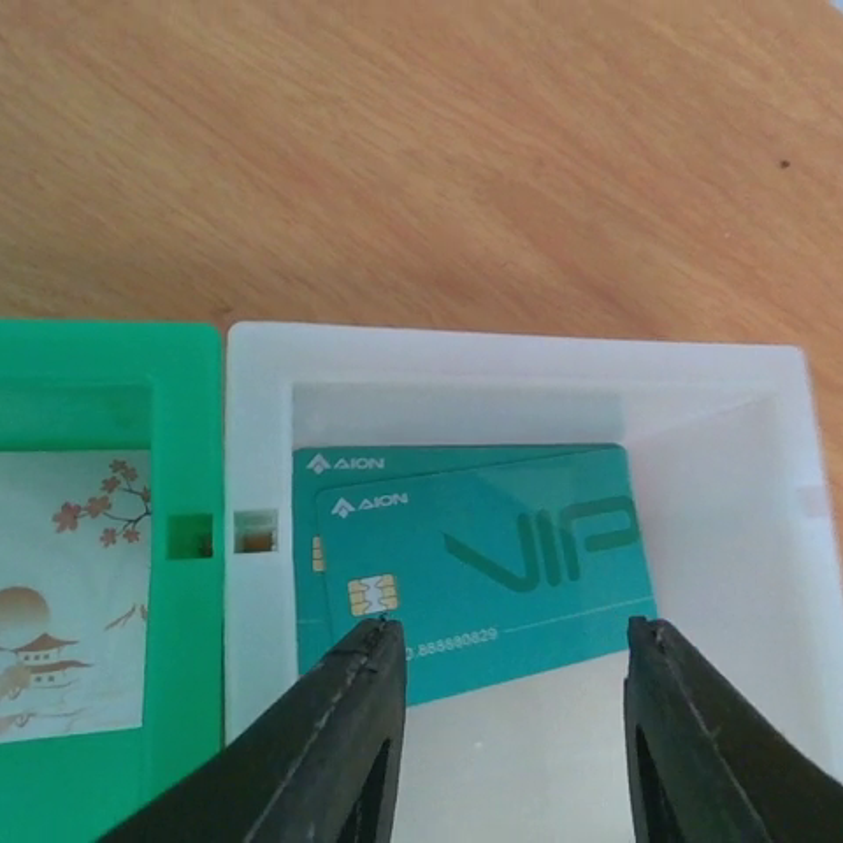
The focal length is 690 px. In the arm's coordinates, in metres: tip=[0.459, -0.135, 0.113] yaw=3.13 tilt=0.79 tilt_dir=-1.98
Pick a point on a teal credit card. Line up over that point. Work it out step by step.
Teal credit card: at (510, 569)
Spot straight below the gripper: (399, 633)
Gap right in the picture ≈ 0.028 m
Gap up in the picture ≈ 0.015 m
Picture right, in the arm's axes = (cos(yaw), sin(yaw)) = (cos(3.13), sin(3.13)) = (-1.000, 0.012)
Picture up, in the arm's axes = (-sin(yaw), cos(yaw)) = (-0.012, -1.000)
Move = gap right × picture right + gap up × picture up = 0.028 × (-1.000, 0.012) + 0.015 × (-0.012, -1.000) = (-0.028, -0.015) m
Target = tip + move = (0.459, -0.135) + (-0.028, -0.015) = (0.431, -0.150) m
Distance to move = √((-0.028)² + (-0.015)²) = 0.032 m
Lined up to begin with (within 0.02 m)? 0.032 ≥ 0.02, so no
